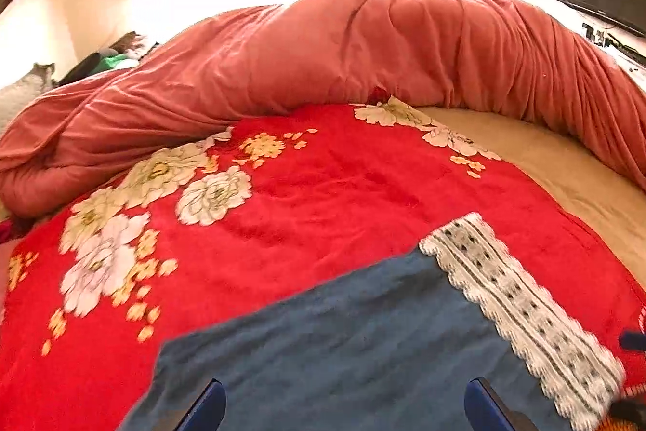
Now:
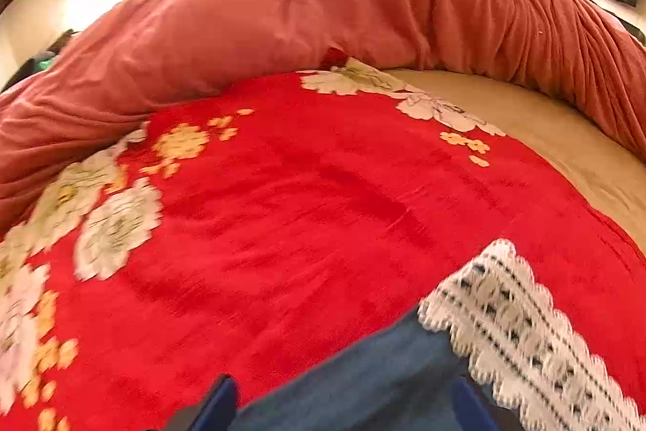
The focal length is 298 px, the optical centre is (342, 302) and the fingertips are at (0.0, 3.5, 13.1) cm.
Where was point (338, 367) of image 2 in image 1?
[370, 269]
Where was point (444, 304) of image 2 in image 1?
[433, 242]
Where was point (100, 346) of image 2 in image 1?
[199, 263]
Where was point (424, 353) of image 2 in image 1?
[421, 265]
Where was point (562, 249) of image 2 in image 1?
[527, 230]
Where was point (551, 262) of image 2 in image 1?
[516, 236]
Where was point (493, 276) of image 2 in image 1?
[464, 229]
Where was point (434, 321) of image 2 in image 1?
[427, 249]
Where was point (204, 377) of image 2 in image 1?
[284, 278]
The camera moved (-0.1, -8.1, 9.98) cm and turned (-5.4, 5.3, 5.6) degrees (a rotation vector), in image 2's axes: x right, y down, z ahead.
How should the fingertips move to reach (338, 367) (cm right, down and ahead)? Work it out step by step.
In image 1: (370, 269)
Lens distortion: small
Corrected for the turn = (370, 269) rotated by (5.4, -5.3, -5.6) degrees = (338, 239)
Disparity in y = 239 - 367 = -128 px
Pixels from centre = 239 - 302 = -63 px
Depth = (focal length * move down - pixels from centre * move ahead) / disparity = (298 * (-8.1) - (-63) * 9.98) / (-128) = (-2413.8 - (-628.74)) / (-128) = -1785.06 / (-128) = 13.9 cm
Right of the camera = (x - centre x) * depth / focal length = (338 - 342) * 13.9 / 298 = -0.2 cm
Down from the camera = (y - centre y) * depth / focal length = (367 - 302) * 13.9 / 298 = 3.0 cm
From the fingertips = (right, down, depth) - fingertips = (-0.2, 3.0, 13.9) - (0.0, 3.5, 13.1) = (-0.2, -0.5, 0.8) cm
Is that point where the fingertips would close? maybe
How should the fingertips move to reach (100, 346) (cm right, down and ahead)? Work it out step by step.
In image 1: (199, 263)
Lens distortion: too large to triangulate
Depth: about 15.6 cm
Right of the camera: about -17.1 cm
Down from the camera: about 3.1 cm
From the fingertips = (right, down, depth) - fingertips = (-17.1, 3.1, 15.6) - (0.0, 3.5, 13.1) = (-17.1, -0.4, 2.5) cm
Is that point where the fingertips would close? no
